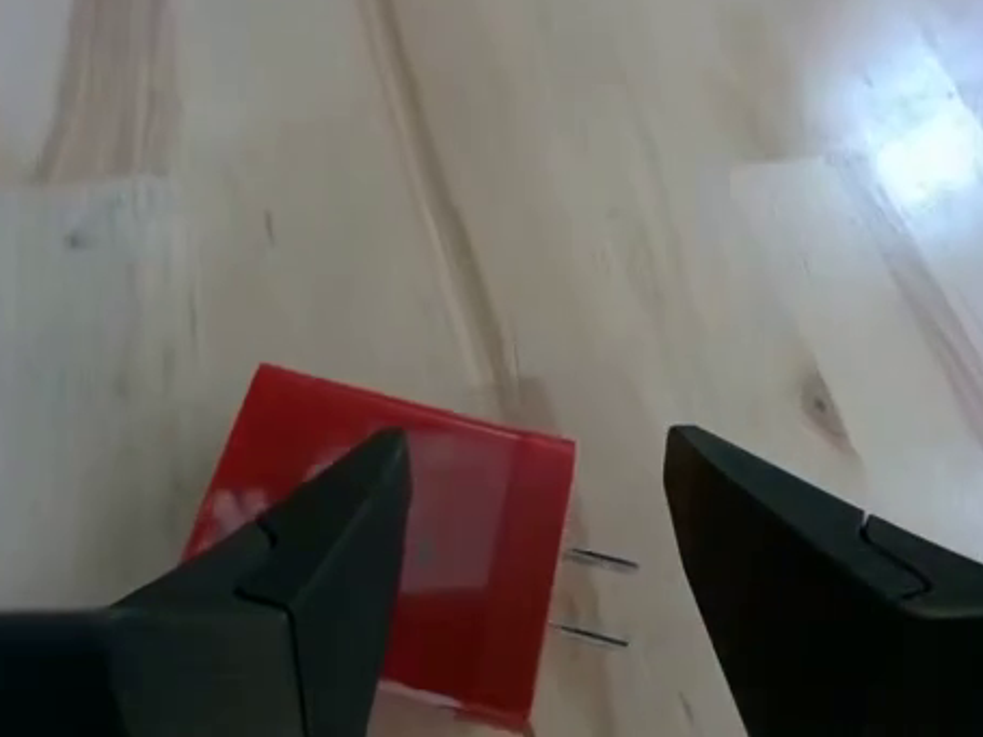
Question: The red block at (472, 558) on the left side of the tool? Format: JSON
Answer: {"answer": true}

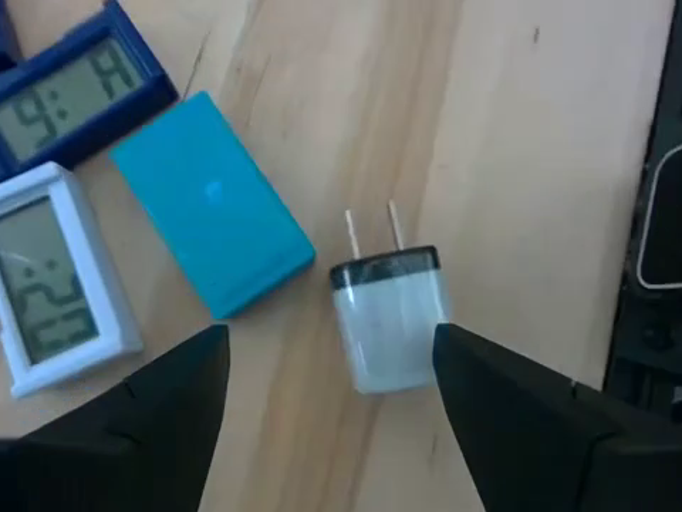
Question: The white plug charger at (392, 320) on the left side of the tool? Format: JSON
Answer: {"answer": false}

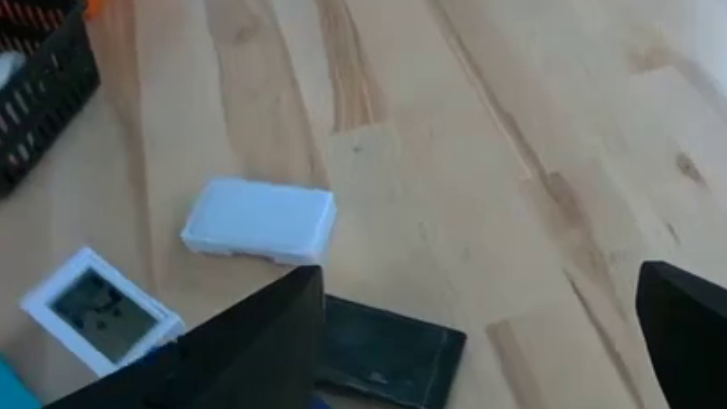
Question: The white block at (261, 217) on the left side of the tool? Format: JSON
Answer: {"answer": true}

